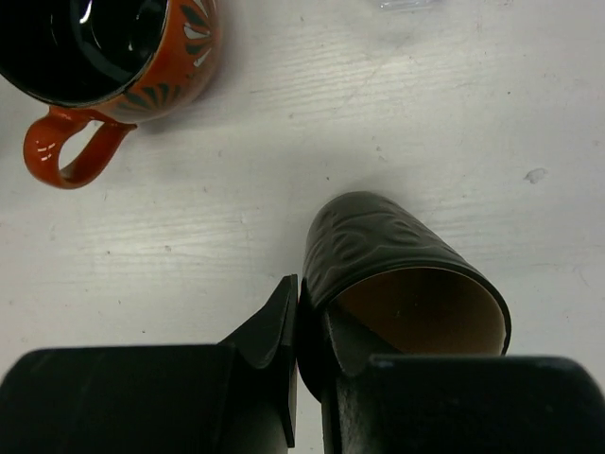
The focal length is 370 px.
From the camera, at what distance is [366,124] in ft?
0.580

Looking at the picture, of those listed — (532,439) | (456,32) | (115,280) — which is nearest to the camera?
(532,439)

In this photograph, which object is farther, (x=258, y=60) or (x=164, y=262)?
(x=164, y=262)

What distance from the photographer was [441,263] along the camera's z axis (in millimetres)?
118

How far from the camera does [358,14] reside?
0.164 metres

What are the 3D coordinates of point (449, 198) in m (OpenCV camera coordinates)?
(0.069, -0.017, 0.184)

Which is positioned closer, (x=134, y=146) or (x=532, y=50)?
(x=532, y=50)

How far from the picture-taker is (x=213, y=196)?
19.1cm

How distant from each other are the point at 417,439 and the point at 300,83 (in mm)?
168

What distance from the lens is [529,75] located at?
167 mm

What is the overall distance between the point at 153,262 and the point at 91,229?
0.038 meters

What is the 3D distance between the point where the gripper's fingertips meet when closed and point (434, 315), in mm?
57

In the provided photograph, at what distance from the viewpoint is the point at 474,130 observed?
17.5 centimetres

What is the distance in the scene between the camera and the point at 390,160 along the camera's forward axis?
0.181 meters

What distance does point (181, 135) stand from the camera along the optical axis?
0.183 m

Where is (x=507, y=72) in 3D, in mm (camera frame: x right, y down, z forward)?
(90, -73, 168)

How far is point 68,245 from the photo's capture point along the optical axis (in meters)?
0.203

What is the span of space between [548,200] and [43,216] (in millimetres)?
262

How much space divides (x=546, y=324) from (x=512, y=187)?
0.080 metres

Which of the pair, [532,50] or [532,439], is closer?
[532,439]

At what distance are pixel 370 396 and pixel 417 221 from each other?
140 mm

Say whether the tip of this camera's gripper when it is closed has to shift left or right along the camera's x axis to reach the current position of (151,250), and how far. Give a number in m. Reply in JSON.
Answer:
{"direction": "left", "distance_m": 0.084}

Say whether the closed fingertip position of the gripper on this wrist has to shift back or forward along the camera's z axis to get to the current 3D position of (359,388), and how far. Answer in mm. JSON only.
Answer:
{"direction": "back", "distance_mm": 112}

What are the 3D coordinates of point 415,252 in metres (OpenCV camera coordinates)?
(0.035, 0.006, 0.124)

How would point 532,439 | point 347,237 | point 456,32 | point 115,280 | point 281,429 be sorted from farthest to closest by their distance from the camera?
1. point 115,280
2. point 456,32
3. point 347,237
4. point 281,429
5. point 532,439

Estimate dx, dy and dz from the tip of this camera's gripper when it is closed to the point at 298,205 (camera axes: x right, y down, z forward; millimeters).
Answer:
(-5, -32, 40)

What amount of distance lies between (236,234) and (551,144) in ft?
0.526
